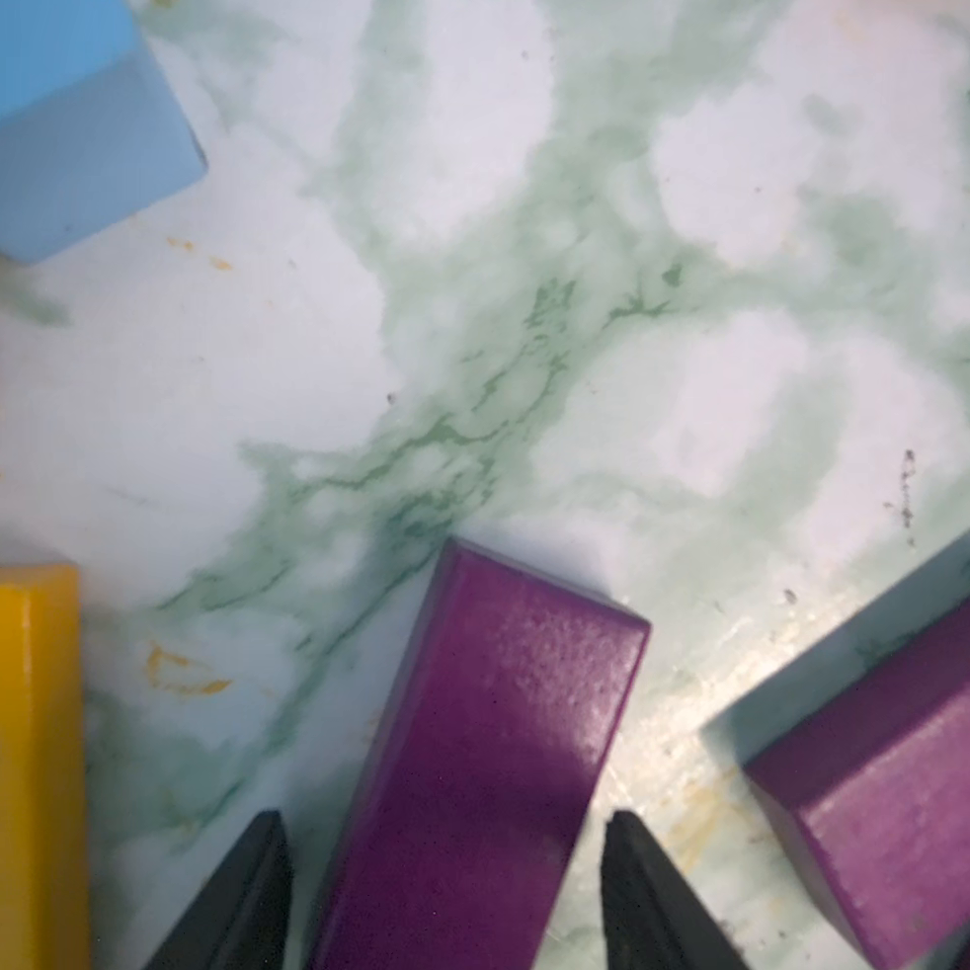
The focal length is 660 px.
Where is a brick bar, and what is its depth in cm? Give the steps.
Pixel: (480, 735)
Edges: (365, 767), (576, 843)
Span in the image = sqrt((576 - 365)**2 + (843 - 767)**2) = 224 px
Real span ~ 3.1 cm
Distance = focal length * real span / span in the image = 660 * 3.1 / 224 = 9.1 cm
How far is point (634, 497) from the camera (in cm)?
10.6
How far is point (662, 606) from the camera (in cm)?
10.7
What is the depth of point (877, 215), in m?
0.110
